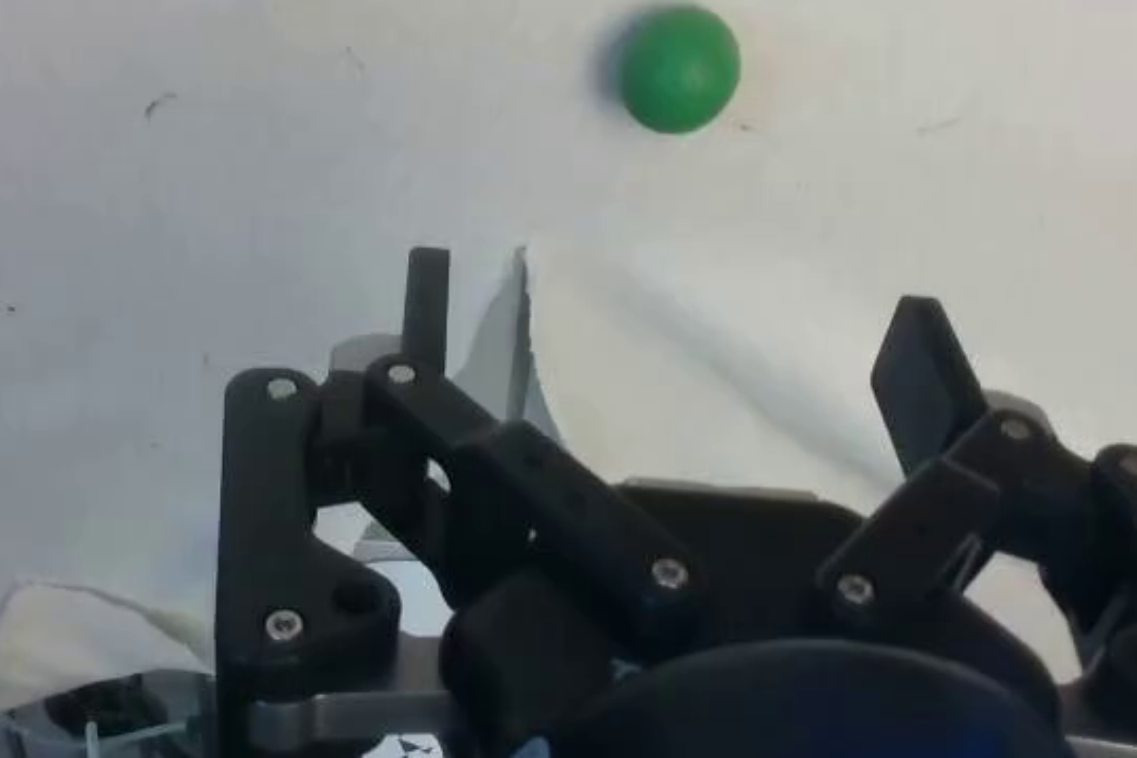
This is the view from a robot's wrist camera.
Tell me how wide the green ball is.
About 4.1 cm.
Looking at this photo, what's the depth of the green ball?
About 44.0 cm.
